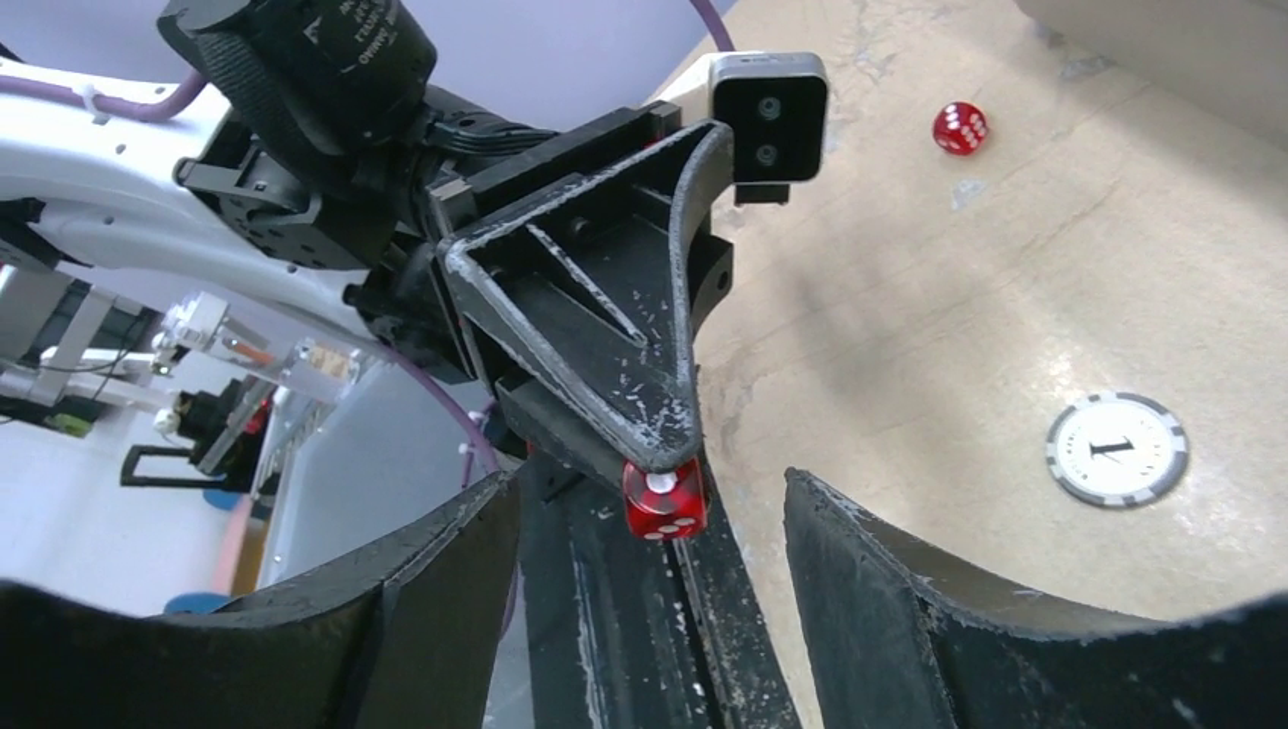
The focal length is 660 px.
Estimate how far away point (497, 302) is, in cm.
16.3
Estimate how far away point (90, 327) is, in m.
0.932
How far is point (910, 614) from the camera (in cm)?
7.6
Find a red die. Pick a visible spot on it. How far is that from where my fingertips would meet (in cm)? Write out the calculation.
Where the fingertips would meet: pixel (647, 490), depth ≈ 14.8 cm
Red die: pixel (959, 129), depth ≈ 30.5 cm
Ahead = object depth - fingertip depth = 30.5 - 14.8 = 15.7 cm
Right of the fingertips ≈ 14.3 cm
Down from the fingertips ≈ -14.0 cm
Total distance = √(ahead² + right² + down²) = √(15.7² + 14.3² + (-14.0)²) = 25.4 cm
